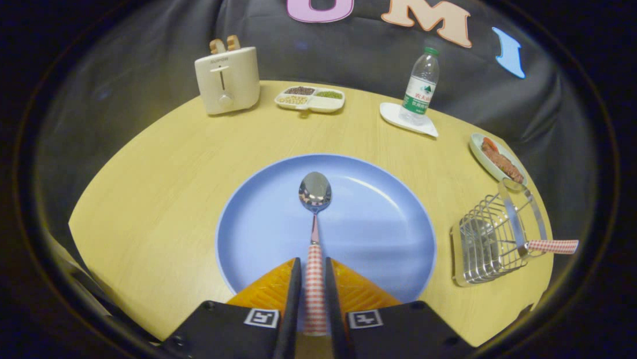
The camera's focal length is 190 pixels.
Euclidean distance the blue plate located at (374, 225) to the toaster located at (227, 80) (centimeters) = 39.3
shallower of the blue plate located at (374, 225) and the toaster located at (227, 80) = blue plate
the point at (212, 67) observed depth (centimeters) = 26.4
